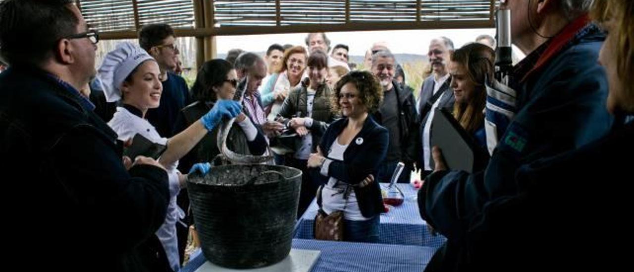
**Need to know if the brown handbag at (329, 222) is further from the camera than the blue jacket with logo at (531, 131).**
Yes

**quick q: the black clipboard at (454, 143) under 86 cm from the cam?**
No

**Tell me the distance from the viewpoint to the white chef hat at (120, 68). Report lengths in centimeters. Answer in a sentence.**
From the lens, the white chef hat at (120, 68) is about 267.2 cm away.

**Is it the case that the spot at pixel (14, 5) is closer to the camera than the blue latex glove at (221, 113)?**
Yes

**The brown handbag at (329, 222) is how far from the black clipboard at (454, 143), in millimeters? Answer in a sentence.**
From the black clipboard at (454, 143) to the brown handbag at (329, 222) it is 1313 mm.

